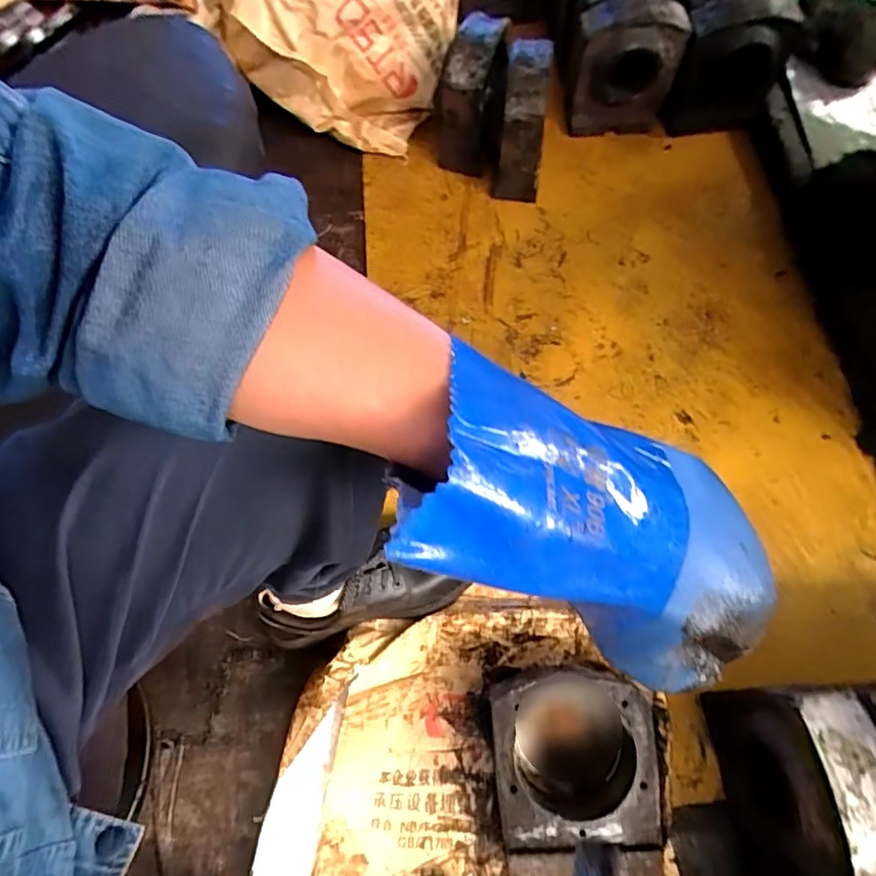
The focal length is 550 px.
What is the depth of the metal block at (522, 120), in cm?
82.1
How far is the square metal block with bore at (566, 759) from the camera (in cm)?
56.6
